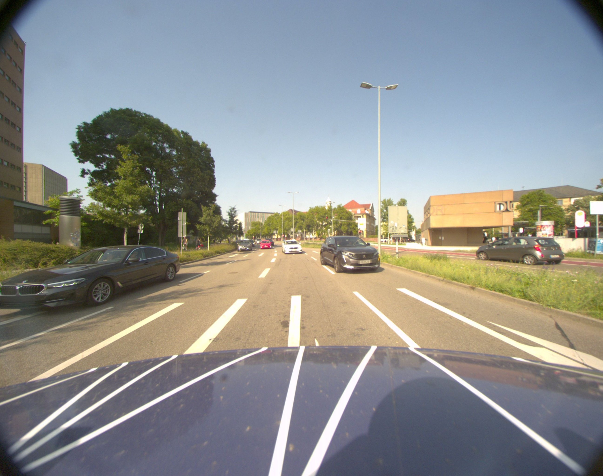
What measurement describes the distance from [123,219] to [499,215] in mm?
39034

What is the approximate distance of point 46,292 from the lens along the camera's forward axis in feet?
14.9

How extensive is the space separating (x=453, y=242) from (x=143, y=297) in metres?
38.8

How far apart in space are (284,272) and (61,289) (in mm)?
7409

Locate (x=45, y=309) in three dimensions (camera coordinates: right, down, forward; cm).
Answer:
(-562, 150, 462)

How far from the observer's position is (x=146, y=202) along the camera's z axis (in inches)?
436

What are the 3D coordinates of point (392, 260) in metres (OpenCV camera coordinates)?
(4.66, 1.05, 10.97)

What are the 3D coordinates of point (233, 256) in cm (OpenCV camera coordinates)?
(-727, 166, 2222)

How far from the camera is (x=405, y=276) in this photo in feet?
27.8

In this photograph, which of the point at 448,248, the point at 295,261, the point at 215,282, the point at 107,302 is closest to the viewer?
the point at 107,302

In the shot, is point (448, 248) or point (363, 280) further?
point (448, 248)

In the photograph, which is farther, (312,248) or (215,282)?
(312,248)

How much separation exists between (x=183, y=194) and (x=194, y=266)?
2411 centimetres

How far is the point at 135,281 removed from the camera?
6.45 meters

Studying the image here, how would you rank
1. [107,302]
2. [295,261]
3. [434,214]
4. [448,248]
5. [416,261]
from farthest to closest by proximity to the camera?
[434,214], [448,248], [295,261], [416,261], [107,302]

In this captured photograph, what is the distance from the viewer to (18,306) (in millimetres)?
4448

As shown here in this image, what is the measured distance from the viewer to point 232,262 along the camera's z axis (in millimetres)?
16068

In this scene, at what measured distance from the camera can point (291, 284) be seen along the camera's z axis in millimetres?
7663

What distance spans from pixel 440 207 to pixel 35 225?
47532mm

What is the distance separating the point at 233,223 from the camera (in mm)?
33248

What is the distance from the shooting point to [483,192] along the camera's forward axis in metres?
28.5

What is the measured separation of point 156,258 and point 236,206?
2670cm
